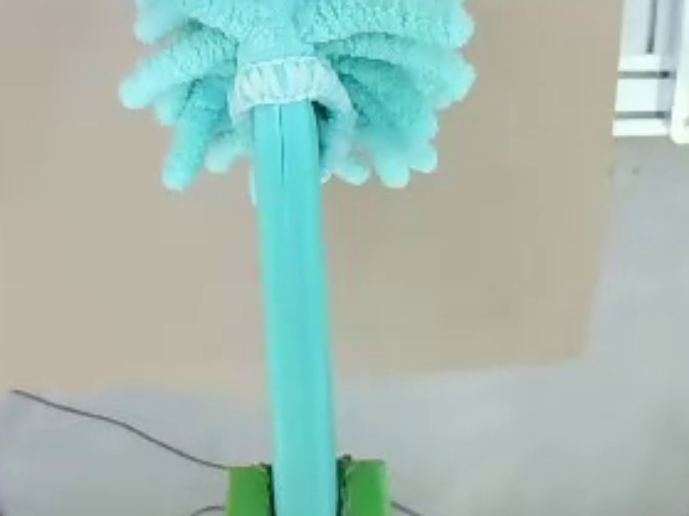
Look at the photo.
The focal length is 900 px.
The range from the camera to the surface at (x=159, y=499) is 175.7 cm.
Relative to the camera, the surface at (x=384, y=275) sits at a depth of 48.8 cm.
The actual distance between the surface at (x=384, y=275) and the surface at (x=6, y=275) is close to 20.8 cm.
